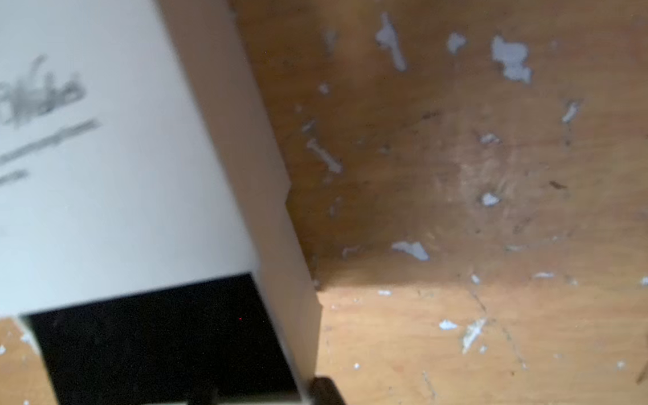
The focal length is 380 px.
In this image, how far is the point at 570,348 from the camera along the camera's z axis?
124 mm

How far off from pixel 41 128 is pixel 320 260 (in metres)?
0.080

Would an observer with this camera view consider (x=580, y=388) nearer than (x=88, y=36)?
No

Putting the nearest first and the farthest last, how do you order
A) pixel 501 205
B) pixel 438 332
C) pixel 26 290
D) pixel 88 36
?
pixel 88 36 → pixel 26 290 → pixel 501 205 → pixel 438 332

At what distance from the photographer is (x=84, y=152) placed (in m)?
0.062

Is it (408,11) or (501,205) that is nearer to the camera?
(408,11)

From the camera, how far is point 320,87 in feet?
0.304

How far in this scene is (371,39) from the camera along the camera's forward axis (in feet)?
0.287

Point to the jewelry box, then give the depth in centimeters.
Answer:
(32,79), 5.6 centimeters

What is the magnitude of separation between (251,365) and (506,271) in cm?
7.1

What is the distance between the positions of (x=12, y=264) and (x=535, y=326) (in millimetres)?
136

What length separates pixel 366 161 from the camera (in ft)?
0.332

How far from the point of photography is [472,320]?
0.122 m

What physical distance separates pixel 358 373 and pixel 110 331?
83mm

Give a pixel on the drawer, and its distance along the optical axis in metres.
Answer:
[161,347], 0.089 metres

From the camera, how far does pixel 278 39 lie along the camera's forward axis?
88 mm

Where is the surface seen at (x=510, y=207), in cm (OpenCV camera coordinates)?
(4.4, 0.1, 10.5)

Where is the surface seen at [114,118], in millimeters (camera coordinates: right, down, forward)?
(-36, -13, 59)

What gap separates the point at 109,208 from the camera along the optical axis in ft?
0.222
